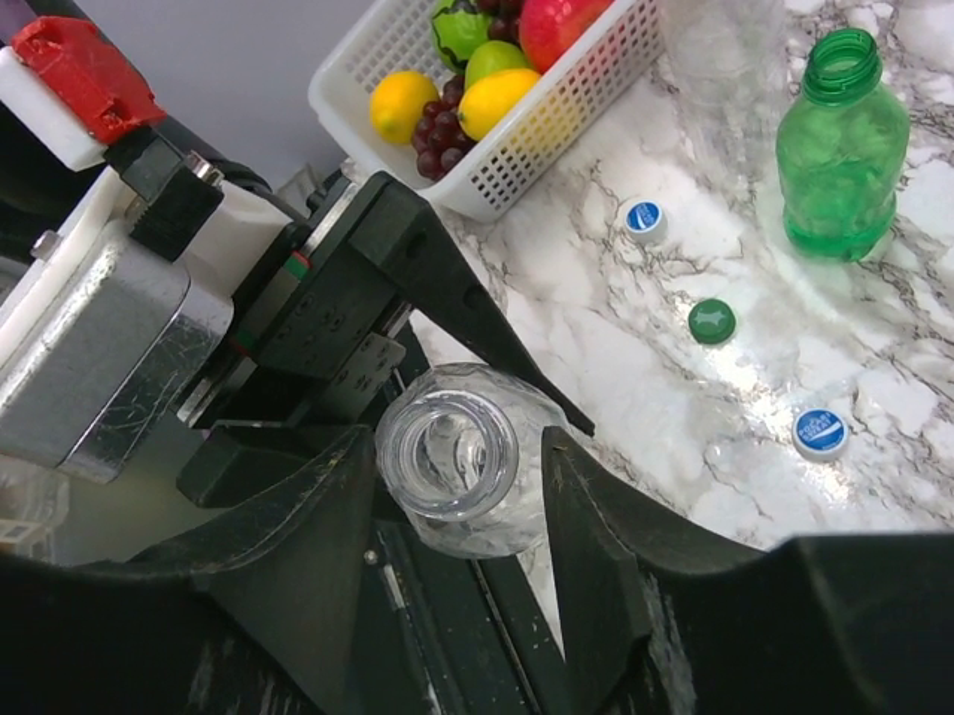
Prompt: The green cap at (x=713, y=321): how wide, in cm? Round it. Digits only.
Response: 3

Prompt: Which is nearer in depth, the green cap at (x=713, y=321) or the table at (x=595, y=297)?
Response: green cap

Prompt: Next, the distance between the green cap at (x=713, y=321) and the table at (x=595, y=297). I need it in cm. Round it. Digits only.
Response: 10

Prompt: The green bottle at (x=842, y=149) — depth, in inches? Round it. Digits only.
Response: 11

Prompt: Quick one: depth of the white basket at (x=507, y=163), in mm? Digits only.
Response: 472

